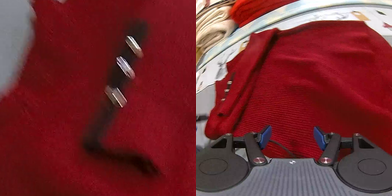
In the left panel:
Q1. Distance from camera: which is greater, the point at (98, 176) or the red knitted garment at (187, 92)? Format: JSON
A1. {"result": "red knitted garment at (187, 92)"}

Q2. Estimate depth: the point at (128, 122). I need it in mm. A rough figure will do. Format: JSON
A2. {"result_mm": 228}

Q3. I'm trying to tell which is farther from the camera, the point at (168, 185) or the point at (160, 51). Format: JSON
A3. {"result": "point at (160, 51)"}

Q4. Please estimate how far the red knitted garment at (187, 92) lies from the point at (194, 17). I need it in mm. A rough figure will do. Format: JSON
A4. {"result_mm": 134}

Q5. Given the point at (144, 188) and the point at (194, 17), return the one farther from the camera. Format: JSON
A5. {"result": "point at (194, 17)"}

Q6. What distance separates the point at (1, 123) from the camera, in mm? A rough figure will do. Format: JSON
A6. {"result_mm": 224}

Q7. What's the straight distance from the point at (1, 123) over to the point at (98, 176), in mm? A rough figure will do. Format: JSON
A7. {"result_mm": 94}

